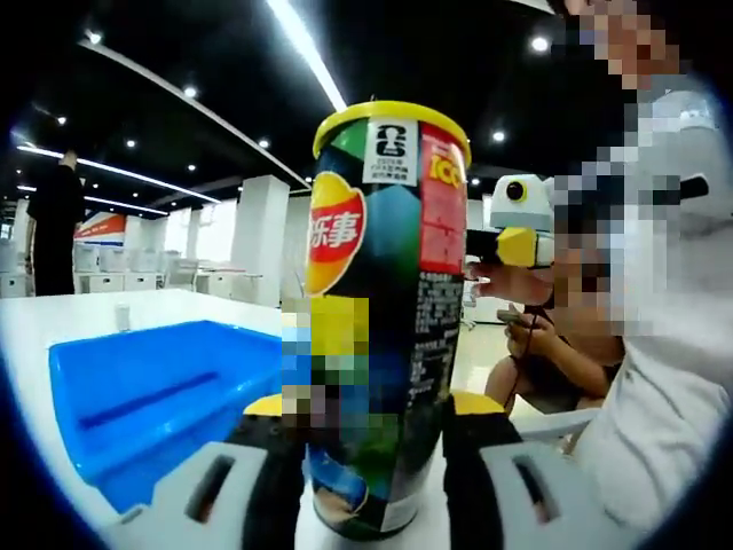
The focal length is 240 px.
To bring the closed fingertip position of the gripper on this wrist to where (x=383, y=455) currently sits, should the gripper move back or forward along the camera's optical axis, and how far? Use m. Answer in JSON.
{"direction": "back", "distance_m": 0.054}

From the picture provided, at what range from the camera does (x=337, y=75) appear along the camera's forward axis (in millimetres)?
1786

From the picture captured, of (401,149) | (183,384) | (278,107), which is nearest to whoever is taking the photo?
(401,149)

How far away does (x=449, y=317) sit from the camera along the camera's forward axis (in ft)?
0.256

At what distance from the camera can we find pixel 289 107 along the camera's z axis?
2273mm

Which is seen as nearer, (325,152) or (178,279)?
(325,152)

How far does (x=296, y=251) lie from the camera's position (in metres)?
4.807

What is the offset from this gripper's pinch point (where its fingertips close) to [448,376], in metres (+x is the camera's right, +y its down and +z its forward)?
(0.030, -0.014, -0.042)

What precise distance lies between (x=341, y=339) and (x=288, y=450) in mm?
42

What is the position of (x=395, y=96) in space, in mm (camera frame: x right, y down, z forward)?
(239, -2039, 2131)

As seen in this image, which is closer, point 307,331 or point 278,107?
point 307,331

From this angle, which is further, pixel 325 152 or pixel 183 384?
pixel 183 384

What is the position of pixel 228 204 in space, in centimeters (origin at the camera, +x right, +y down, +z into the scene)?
(-333.7, -170.3, 460.4)

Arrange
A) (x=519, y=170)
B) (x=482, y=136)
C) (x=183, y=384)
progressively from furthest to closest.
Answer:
1. (x=519, y=170)
2. (x=482, y=136)
3. (x=183, y=384)

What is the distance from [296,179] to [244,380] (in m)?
4.868

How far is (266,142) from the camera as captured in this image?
2.887 meters

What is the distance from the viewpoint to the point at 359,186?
70mm

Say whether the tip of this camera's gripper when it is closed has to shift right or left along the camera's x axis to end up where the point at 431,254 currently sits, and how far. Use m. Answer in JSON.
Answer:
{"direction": "right", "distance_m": 0.020}

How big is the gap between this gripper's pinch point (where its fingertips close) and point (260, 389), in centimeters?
7.1

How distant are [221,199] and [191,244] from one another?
4.469 ft

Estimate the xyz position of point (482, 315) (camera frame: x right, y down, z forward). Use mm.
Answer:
(1992, 673, 4088)

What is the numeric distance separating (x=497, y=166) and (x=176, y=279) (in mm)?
4706

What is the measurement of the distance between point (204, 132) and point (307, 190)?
2699 mm

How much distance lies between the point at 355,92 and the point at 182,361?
2.856 meters

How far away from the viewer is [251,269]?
3818mm

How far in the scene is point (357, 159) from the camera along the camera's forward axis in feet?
0.231

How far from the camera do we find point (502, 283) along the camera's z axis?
234mm
